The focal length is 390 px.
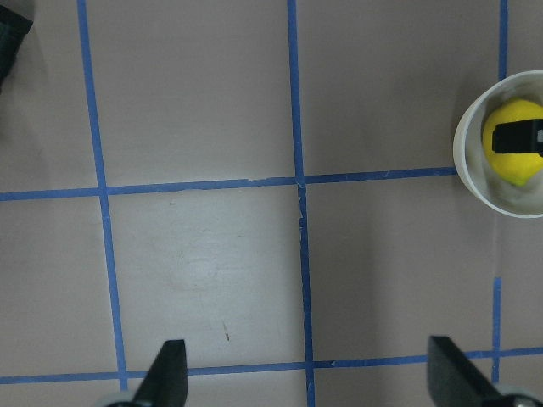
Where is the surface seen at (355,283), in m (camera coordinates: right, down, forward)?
(0.103, 0.098, 0.493)

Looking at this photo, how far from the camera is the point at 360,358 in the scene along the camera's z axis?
50.6 cm

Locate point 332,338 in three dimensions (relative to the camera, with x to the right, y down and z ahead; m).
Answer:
(0.074, 0.171, 0.502)

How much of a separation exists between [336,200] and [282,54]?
0.183 meters

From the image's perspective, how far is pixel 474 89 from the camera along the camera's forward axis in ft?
1.517

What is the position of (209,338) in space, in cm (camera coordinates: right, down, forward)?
(-8.2, 17.1, 50.2)

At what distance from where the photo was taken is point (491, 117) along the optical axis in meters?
0.431

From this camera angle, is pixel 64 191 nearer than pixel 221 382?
Yes

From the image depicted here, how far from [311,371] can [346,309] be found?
0.094 meters

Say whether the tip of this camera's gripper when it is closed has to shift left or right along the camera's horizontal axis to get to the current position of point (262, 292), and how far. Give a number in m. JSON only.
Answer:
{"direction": "left", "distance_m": 0.026}

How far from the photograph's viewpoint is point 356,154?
472 millimetres

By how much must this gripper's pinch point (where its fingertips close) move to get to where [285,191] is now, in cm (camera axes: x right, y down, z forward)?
(0.2, -7.4, 31.7)

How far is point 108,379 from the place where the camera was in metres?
0.508

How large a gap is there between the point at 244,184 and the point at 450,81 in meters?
0.270

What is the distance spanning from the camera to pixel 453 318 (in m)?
0.499

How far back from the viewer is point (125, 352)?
0.503 m

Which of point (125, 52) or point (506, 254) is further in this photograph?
point (506, 254)

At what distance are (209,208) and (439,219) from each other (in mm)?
282

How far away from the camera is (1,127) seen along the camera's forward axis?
46.8 cm

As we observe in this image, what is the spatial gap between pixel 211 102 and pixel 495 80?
335mm

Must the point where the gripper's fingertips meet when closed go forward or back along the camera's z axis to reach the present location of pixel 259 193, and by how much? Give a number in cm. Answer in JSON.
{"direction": "forward", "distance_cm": 31.8}

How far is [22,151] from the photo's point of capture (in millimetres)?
471

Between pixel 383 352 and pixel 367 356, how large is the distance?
0.021m

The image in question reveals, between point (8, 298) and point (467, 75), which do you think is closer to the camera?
point (467, 75)

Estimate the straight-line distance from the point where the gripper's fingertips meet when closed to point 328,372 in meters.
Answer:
0.387
